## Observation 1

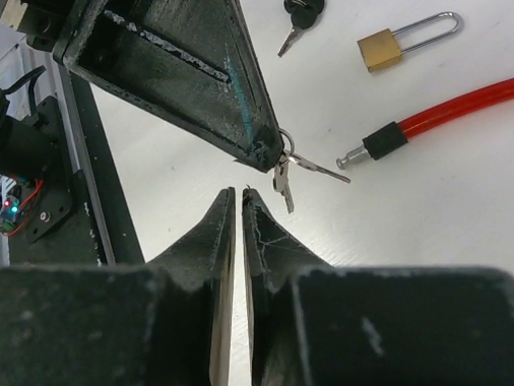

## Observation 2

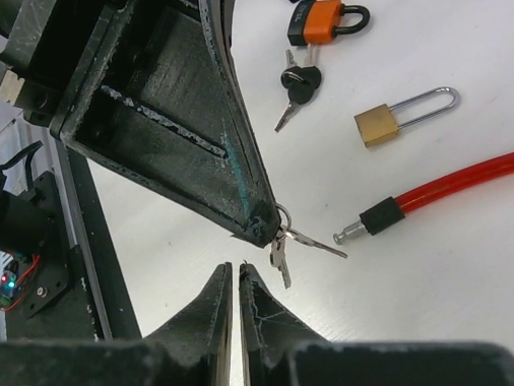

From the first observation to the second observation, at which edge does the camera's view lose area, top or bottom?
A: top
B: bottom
B

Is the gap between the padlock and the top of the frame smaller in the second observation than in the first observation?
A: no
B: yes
A

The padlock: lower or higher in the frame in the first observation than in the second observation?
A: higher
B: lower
A

